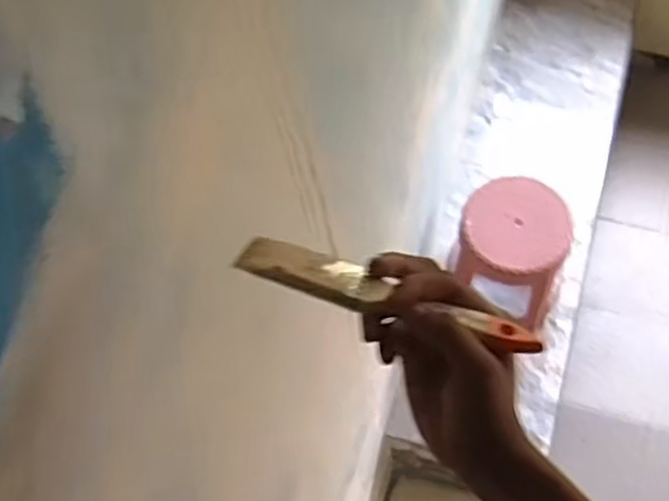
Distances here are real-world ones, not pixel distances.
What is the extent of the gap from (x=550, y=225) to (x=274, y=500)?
112.7 cm

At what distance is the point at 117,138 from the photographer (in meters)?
0.439

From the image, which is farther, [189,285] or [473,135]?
[473,135]

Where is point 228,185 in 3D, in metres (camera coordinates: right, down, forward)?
(-0.086, -0.052, 0.617)

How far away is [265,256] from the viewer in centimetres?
43.2

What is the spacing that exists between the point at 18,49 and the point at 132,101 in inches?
3.70

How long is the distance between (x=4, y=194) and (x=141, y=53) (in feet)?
0.409

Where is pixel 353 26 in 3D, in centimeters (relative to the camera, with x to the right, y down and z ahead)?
(2.6, -27.7, 93.5)

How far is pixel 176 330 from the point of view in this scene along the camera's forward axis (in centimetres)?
57.7

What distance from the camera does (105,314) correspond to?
1.545 feet

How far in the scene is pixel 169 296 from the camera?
546mm

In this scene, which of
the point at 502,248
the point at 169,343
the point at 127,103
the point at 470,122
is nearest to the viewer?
the point at 127,103

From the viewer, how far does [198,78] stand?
517 mm

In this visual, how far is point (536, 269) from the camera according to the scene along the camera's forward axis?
1853 mm

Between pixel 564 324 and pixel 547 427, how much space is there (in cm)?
34.0

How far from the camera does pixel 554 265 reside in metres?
1.827

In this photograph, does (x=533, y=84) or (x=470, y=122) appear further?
(x=533, y=84)

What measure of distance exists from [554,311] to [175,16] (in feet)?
6.409

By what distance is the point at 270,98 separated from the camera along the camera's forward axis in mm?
689

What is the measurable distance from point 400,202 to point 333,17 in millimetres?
620

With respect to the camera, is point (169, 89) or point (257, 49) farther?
point (257, 49)

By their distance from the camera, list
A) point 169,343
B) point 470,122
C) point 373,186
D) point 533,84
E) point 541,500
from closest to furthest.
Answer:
point 541,500, point 169,343, point 373,186, point 470,122, point 533,84

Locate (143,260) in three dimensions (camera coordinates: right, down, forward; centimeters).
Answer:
(-12.5, 0.7, 49.9)
